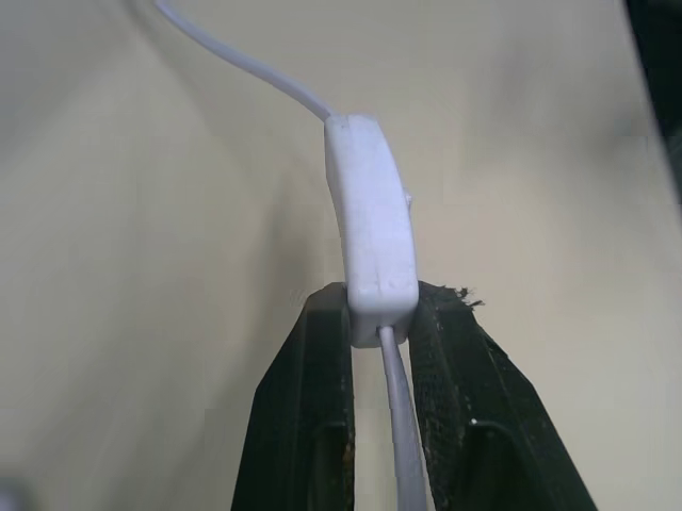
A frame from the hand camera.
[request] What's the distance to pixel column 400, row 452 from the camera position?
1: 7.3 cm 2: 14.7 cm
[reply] 1
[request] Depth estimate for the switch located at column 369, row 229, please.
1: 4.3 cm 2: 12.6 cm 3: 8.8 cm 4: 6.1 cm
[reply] 3
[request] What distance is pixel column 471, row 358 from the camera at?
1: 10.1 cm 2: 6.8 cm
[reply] 2
